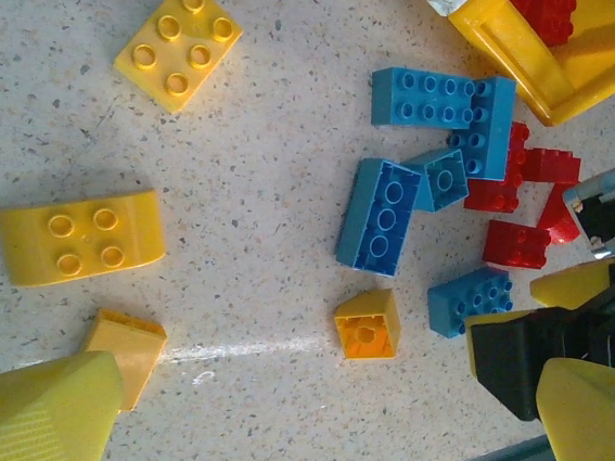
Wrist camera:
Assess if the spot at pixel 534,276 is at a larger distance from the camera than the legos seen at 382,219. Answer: yes
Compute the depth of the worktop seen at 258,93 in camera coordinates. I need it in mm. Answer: 218 millimeters.
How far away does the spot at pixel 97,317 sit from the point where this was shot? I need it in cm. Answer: 19.6 centimeters, roughly.
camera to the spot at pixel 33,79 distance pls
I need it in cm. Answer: The depth is 17.4 centimeters.
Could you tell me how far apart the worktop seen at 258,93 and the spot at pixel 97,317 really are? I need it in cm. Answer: They're about 13.3 centimeters apart.
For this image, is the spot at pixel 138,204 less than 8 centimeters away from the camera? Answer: no
